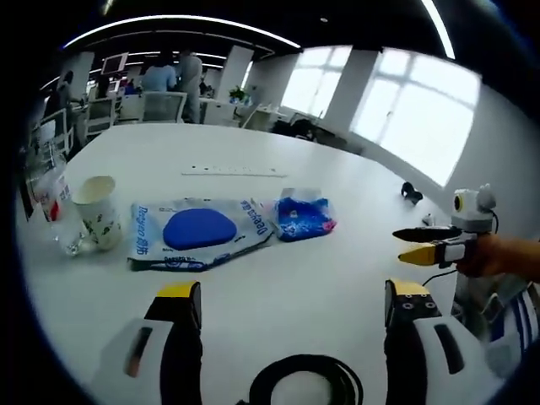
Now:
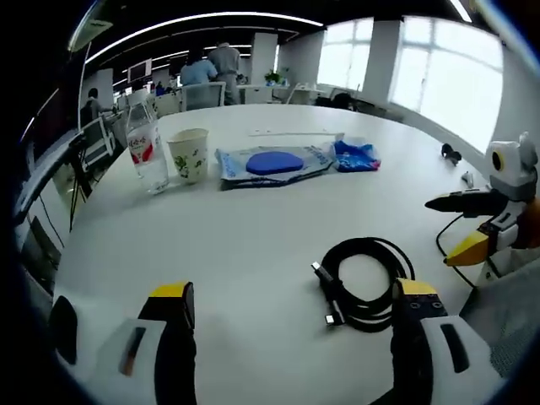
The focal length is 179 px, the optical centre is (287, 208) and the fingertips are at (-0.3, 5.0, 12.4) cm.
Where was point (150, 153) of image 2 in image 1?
[57, 212]
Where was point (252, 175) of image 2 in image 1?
[167, 252]
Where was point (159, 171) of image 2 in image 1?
[70, 231]
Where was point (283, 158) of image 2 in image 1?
[212, 221]
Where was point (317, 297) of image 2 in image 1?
out of view
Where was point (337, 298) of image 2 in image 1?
out of view
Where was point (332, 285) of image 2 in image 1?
out of view
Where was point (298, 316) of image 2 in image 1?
out of view
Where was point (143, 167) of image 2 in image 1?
[53, 226]
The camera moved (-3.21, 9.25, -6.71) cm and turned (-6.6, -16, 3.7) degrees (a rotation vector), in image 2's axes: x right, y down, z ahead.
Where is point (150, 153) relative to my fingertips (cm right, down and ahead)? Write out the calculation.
In image 1: (57, 212)
Lens distortion: too large to triangulate
Depth by eye ≈ 20.3 cm
Right of the camera ≈ -20.7 cm
Down from the camera ≈ -8.2 cm
From the fingertips = (right, down, depth) - fingertips = (-20.7, -8.2, 20.3) - (-0.3, 5.0, 12.4) = (-20.4, -13.2, 7.9) cm
Would closing now pinch that exact spot? no
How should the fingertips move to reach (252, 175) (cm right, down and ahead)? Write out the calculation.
In image 1: (167, 252)
Lens distortion: too large to triangulate
Depth by eye ≈ 28.9 cm
Right of the camera = (x - centre x) × depth / focal length = (252 - 287) × 28.9 / 179 = -5.7 cm
Down from the camera = (y - centre y) × depth / focal length = (175 - 208) × 28.9 / 179 = -5.3 cm
From the fingertips = (right, down, depth) - fingertips = (-5.7, -5.3, 28.9) - (-0.3, 5.0, 12.4) = (-5.4, -10.3, 16.5) cm
Would closing now pinch that exact spot? no
